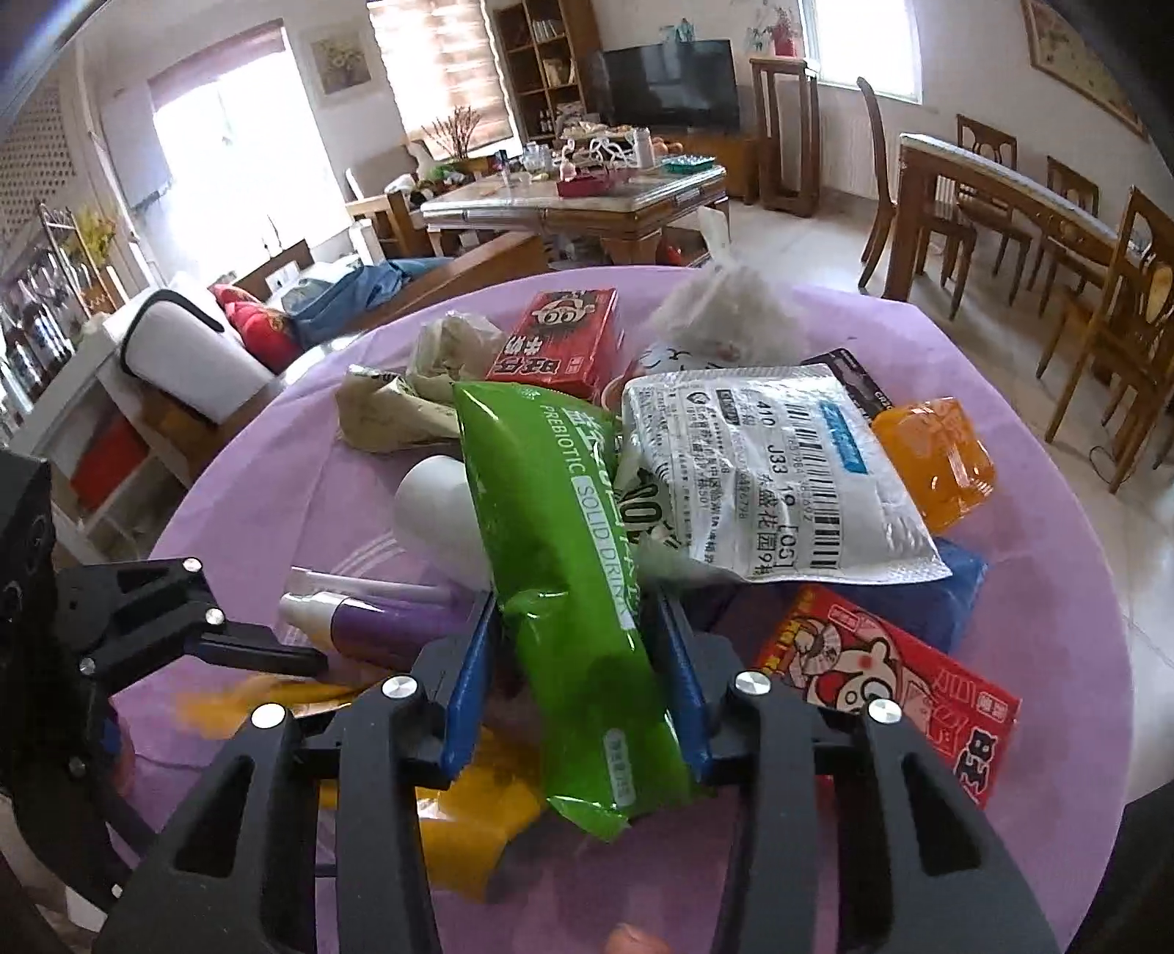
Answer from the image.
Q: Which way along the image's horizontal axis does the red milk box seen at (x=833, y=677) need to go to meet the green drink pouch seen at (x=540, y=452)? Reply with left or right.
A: left
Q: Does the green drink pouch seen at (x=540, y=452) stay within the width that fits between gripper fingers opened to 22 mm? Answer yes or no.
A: no
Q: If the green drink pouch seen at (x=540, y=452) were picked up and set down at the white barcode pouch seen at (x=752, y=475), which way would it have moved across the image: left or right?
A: right
